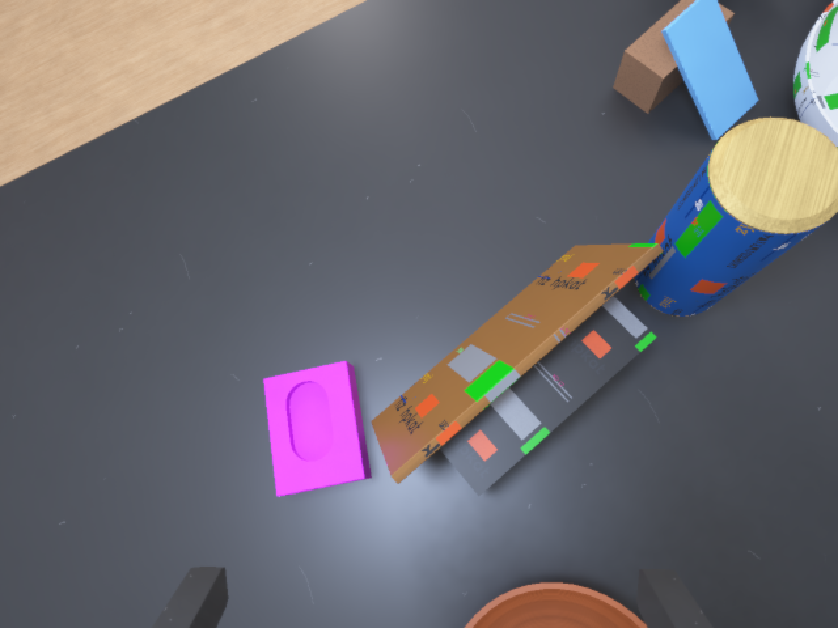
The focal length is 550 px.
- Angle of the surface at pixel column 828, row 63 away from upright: 56°
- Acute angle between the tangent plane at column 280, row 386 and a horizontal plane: 0°
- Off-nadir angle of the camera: 17°
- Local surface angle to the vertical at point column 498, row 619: 44°
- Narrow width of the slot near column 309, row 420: 3 cm
